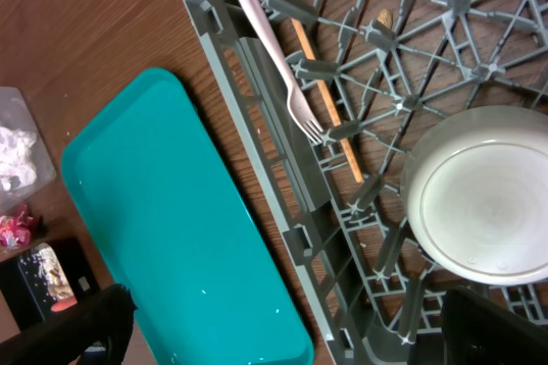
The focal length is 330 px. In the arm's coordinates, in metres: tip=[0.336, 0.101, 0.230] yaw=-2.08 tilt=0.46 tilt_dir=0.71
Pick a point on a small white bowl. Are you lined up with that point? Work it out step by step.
Small white bowl: at (501, 192)
Spot straight below the gripper: (398, 158)
Gap right in the picture ≈ 0.069 m
Gap up in the picture ≈ 0.004 m
Picture right, in the arm's axes = (cos(yaw), sin(yaw)) = (cos(-2.08), sin(-2.08)) = (-0.487, -0.873)
Picture up, in the arm's axes = (-sin(yaw), cos(yaw)) = (0.873, -0.487)
Move = gap right × picture right + gap up × picture up = 0.069 × (-0.487, -0.873) + 0.004 × (0.873, -0.487) = (-0.030, -0.062) m
Target = tip + move = (0.336, 0.101) + (-0.030, -0.062) = (0.306, 0.039) m
Distance to move = √((-0.030)² + (-0.062)²) = 0.069 m
Lined up (within 0.02 m)? 0.069 ≥ 0.02, so no
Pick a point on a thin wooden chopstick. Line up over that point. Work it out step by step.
Thin wooden chopstick: at (329, 102)
Spot straight below the gripper: (398, 158)
Gap right in the picture ≈ -0.058 m
Gap up in the picture ≈ 0.049 m
Picture right, in the arm's axes = (cos(yaw), sin(yaw)) = (cos(-2.08), sin(-2.08)) = (-0.487, -0.873)
Picture up, in the arm's axes = (-sin(yaw), cos(yaw)) = (0.873, -0.487)
Move = gap right × picture right + gap up × picture up = -0.058 × (-0.487, -0.873) + 0.049 × (0.873, -0.487) = (0.071, 0.027) m
Target = tip + move = (0.336, 0.101) + (0.071, 0.027) = (0.407, 0.128) m
Distance to move = √(0.071² + 0.027²) = 0.076 m
Lined up before the move (within 0.02 m)? 0.076 ≥ 0.02, so no
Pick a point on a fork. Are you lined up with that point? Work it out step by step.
Fork: at (300, 111)
Spot straight below the gripper: (398, 158)
Gap right in the picture ≈ -0.086 m
Gap up in the picture ≈ 0.040 m
Picture right, in the arm's axes = (cos(yaw), sin(yaw)) = (cos(-2.08), sin(-2.08)) = (-0.487, -0.873)
Picture up, in the arm's axes = (-sin(yaw), cos(yaw)) = (0.873, -0.487)
Move = gap right × picture right + gap up × picture up = -0.086 × (-0.487, -0.873) + 0.040 × (0.873, -0.487) = (0.077, 0.056) m
Target = tip + move = (0.336, 0.101) + (0.077, 0.056) = (0.413, 0.157) m
Distance to move = √(0.077² + 0.056²) = 0.095 m
Lined up (within 0.02 m)? 0.095 ≥ 0.02, so no
